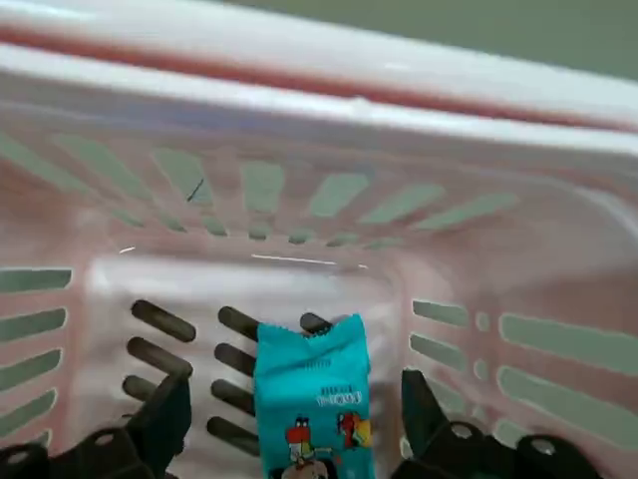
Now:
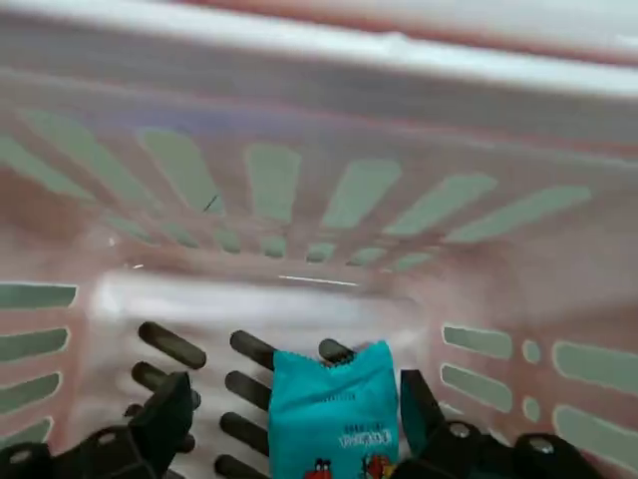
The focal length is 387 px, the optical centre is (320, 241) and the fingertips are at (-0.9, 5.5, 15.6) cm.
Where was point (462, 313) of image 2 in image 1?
[428, 289]
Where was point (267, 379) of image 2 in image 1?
[253, 350]
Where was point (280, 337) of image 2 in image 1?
[264, 311]
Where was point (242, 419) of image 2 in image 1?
[231, 385]
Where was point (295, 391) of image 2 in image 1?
[277, 359]
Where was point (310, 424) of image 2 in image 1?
[291, 388]
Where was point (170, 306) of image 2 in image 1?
[161, 285]
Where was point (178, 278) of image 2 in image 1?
[167, 258]
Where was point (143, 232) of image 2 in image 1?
[133, 218]
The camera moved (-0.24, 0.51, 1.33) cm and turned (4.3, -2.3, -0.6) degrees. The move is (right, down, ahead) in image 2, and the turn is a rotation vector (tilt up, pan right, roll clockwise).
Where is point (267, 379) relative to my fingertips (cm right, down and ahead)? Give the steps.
In image 1: (253, 350)
Lens distortion: small
With the camera's turn undone = (253, 350) rotated by (-4.3, 2.3, 0.6) degrees = (266, 381)
Shift in y = 381 − 379 = 2 px, too small to triangulate
Depth by eye ≈ 17.7 cm
Right of the camera = (x − centre x) × depth / focal length = (267 − 320) × 17.7 / 387 = -2.4 cm
Down from the camera = (y − centre y) × depth / focal length = (379 − 241) × 17.7 / 387 = 6.3 cm
Offset = (right, down, depth) − fingertips = (-2.4, 6.3, 17.7) − (-0.9, 5.5, 15.6) = (-1.5, 0.8, 2.1) cm
Would closing now pinch that exact spot? no
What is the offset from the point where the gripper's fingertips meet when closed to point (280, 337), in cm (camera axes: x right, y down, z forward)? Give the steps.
In image 1: (264, 311)
Lens distortion: small
With the camera's turn undone = (264, 311) rotated by (-4.3, 2.3, 0.6) degrees = (278, 341)
Shift in y = 341 − 337 = 4 px, too small to triangulate
Depth by eye ≈ 18.0 cm
Right of the camera = (x − centre x) × depth / focal length = (280 − 320) × 18.0 / 387 = -1.9 cm
Down from the camera = (y − centre y) × depth / focal length = (337 − 241) × 18.0 / 387 = 4.5 cm
Offset = (right, down, depth) − fingertips = (-1.9, 4.5, 18.0) − (-0.9, 5.5, 15.6) = (-1.0, -1.0, 2.4) cm
Would closing now pinch that exact spot? no
